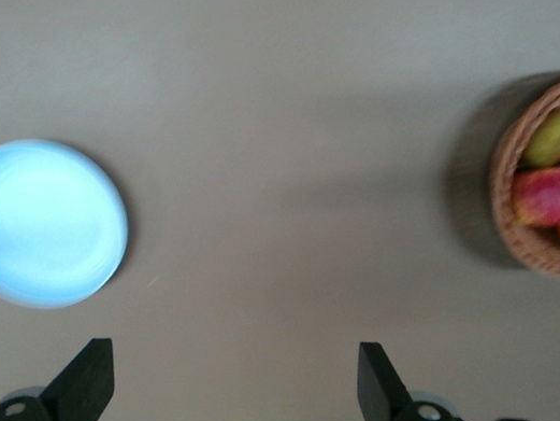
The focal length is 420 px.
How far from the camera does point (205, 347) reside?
0.56m

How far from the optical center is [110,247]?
496 mm

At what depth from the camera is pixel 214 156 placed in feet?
1.61

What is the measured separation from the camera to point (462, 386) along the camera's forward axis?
2.023 feet

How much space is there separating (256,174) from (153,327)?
0.812ft

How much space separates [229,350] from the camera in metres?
0.57

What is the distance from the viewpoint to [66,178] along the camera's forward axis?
1.571 ft

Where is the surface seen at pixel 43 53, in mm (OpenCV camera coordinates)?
(-260, -173, 443)

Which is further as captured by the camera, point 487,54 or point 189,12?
point 487,54

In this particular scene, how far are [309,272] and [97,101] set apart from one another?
0.33 m

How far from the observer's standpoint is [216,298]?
21.42 inches

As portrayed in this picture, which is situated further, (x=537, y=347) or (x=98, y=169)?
(x=537, y=347)

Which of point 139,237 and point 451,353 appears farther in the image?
point 451,353

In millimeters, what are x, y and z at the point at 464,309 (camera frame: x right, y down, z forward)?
(253, 136, 580)

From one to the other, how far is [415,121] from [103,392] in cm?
45.5

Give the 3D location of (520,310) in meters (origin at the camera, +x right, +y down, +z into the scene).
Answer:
(0.333, 0.139, 0.588)

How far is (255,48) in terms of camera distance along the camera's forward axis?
0.46 metres

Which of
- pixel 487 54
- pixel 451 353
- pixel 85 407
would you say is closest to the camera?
pixel 85 407

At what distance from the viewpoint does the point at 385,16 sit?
46.5 centimetres

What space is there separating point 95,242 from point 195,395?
0.26 meters

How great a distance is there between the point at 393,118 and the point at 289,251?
205 mm

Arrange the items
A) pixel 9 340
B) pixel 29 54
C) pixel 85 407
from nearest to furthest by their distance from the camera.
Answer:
1. pixel 85 407
2. pixel 29 54
3. pixel 9 340

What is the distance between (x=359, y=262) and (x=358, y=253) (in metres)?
0.01
